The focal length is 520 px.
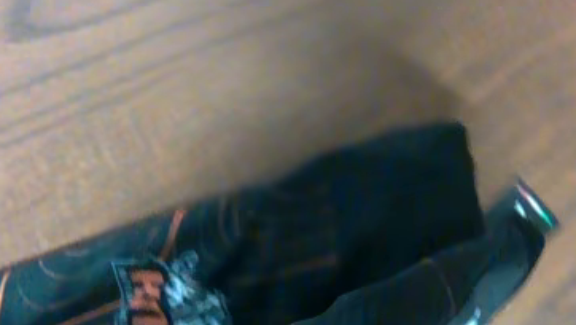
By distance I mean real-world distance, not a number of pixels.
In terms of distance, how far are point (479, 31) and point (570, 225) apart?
0.108 metres

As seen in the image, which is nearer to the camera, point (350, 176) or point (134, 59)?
point (350, 176)

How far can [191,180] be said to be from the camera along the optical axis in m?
0.279

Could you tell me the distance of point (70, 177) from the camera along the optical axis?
11.51 inches

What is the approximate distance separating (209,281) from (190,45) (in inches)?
5.03

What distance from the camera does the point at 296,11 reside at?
0.282 metres

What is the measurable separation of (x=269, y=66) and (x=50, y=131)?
0.128m

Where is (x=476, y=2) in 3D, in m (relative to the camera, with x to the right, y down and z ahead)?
(0.098, -0.083, 0.264)

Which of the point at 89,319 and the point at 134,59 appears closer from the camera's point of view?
the point at 89,319

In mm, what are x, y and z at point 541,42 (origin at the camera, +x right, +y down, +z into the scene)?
(129, -61, 254)

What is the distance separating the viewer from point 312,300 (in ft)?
0.828

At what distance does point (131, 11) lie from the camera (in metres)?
0.301

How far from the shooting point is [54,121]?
30.0cm

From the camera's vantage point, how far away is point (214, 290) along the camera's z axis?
0.261 metres

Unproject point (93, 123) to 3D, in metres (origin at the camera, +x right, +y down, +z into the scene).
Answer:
(-0.106, -0.021, 0.295)

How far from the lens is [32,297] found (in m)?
0.282

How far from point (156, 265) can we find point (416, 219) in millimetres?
134

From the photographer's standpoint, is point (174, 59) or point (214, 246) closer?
point (214, 246)

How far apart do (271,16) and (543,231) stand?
179 millimetres

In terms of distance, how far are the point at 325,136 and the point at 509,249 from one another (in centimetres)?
10.7

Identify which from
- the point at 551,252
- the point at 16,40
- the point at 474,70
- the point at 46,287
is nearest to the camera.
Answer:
the point at 551,252

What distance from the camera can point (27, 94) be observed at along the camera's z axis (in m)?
0.305

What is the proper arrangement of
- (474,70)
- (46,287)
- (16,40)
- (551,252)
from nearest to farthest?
(551,252)
(474,70)
(46,287)
(16,40)
